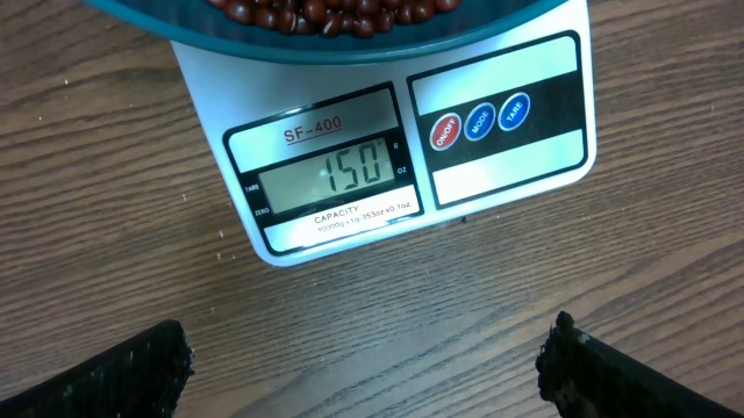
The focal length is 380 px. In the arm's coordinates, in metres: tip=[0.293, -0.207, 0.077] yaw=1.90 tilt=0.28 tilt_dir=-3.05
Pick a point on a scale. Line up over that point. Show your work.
Scale: at (500, 174)
Where the gripper would land: (359, 247)
Error right in the image ≈ 0.059 m
Error up in the image ≈ 0.037 m
Image right, in the arm's axes = (cos(yaw), sin(yaw)) = (cos(1.90), sin(1.90)) = (-0.323, 0.946)
Image up, in the arm's axes = (-sin(yaw), cos(yaw)) = (-0.946, -0.323)
Move = error right × image right + error up × image up = 0.059 × (-0.323, 0.946) + 0.037 × (-0.946, -0.323) = (-0.054, 0.044) m
Target = tip + move = (0.293, -0.207) + (-0.054, 0.044) = (0.239, -0.163) m
Length of the move = √((-0.054)² + 0.044²) = 0.070 m
Already lined up (within 0.02 m)? 0.070 ≥ 0.02, so no
